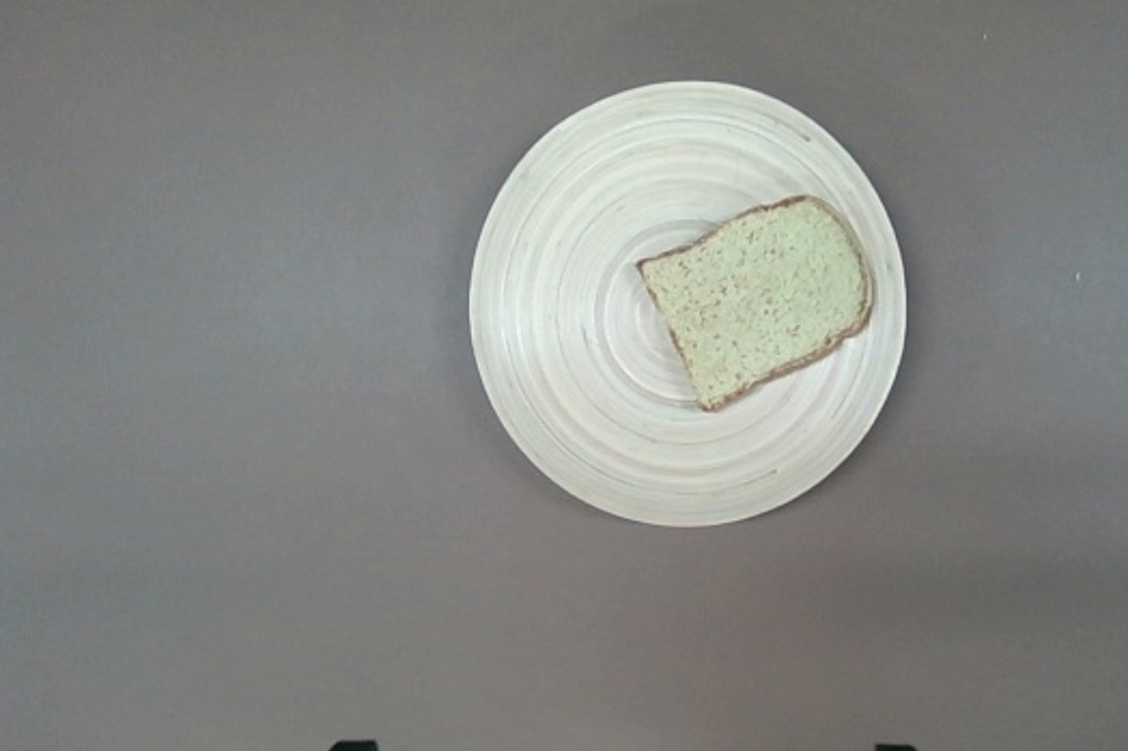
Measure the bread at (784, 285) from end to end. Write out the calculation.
Physical span ≈ 14.0 cm
Edges: (672, 338), (859, 250)
Span in pixels = √((859 − 672)² + (338 − 250)²) = 207 px
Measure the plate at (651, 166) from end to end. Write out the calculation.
Physical span ≈ 30.2 cm
Edges: (687, 82), (687, 526)
Span in pixels = 526 − 82 = 444 px
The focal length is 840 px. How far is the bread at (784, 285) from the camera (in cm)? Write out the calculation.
Depth = focal length × physical span ÷ span in pixels = 840 × 14.0 ÷ 207 = 56.8 cm
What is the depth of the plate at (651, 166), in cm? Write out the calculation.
Depth = focal length × physical span ÷ span in pixels = 840 × 30.2 ÷ 444 = 57.1 cm
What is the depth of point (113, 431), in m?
0.640
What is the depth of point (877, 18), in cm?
58.0
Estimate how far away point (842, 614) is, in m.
0.637
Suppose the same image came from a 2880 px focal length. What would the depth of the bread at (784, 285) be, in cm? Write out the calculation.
Depth = focal length × physical span ÷ span in pixels = 2880 × 14.0 ÷ 207 = 194.8 cm
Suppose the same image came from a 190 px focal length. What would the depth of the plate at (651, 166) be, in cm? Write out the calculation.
Depth = focal length × physical span ÷ span in pixels = 190 × 30.2 ÷ 444 = 12.9 cm
